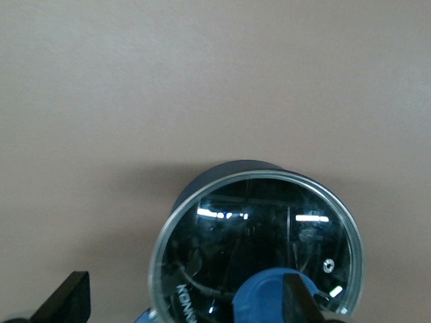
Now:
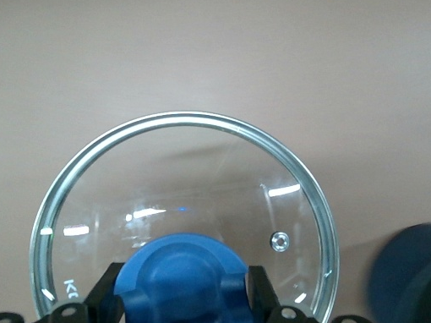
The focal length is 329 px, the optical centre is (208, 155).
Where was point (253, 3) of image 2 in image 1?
out of view
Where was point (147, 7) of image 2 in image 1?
out of view
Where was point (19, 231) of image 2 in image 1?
out of view
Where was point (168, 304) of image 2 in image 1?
moved
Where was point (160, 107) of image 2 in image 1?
out of view
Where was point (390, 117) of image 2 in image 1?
[235, 29]
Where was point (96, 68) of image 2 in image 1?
out of view
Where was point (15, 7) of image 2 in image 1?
out of view
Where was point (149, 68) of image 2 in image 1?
out of view
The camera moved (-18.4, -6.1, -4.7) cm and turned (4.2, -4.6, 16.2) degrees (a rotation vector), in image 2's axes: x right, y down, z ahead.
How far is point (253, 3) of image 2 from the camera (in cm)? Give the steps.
Match in image 1: out of view, so can't triangulate
Estimated depth ≈ 35.0 cm
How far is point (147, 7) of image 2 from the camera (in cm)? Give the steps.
Match in image 1: out of view, so can't triangulate
Estimated depth ≈ 34.8 cm
